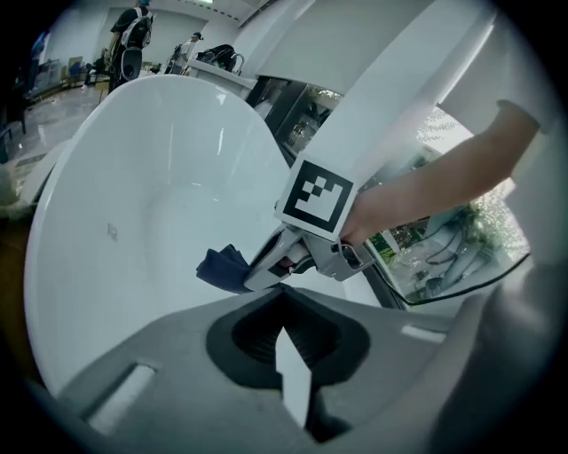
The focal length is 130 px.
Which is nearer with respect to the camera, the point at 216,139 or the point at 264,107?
the point at 216,139

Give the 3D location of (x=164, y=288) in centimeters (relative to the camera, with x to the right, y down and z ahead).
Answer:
(-44.1, 23.7, 37.3)

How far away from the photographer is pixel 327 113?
944mm

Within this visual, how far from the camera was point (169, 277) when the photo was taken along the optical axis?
0.410m

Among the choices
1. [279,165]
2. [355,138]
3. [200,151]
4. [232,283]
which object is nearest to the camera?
[232,283]

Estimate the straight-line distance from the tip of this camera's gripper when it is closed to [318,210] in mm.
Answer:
71

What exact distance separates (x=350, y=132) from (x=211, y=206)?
728mm

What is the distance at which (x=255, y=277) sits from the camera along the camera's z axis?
17.2 centimetres

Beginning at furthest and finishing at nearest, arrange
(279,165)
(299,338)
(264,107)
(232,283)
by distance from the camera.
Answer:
1. (264,107)
2. (279,165)
3. (232,283)
4. (299,338)

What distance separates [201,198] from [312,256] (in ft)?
2.498

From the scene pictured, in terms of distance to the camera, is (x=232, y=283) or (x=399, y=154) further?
(x=399, y=154)

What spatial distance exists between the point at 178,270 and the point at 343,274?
1.937ft

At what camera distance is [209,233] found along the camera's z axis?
0.612 m

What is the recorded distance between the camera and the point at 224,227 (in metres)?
0.670

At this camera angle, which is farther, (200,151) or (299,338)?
(200,151)

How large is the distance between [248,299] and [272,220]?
426 mm

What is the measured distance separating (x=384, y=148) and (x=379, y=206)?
38.1 cm

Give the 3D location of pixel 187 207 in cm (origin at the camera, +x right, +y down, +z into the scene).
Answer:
(-50.8, -9.5, 62.1)

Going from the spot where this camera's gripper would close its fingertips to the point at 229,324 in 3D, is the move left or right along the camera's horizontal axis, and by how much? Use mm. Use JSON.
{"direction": "left", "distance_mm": 35}

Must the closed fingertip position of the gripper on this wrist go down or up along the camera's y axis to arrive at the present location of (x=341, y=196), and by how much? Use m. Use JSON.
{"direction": "up", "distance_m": 0.079}

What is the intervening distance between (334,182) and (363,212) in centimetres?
6.1

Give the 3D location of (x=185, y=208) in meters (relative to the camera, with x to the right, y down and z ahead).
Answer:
(-0.516, -0.084, 0.610)

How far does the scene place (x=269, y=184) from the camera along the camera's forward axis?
0.517 meters

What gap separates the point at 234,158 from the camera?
64.9cm

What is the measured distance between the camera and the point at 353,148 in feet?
1.158

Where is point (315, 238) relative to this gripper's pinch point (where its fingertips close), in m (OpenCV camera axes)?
(0.023, -0.040, 0.019)

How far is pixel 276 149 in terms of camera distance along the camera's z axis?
521mm
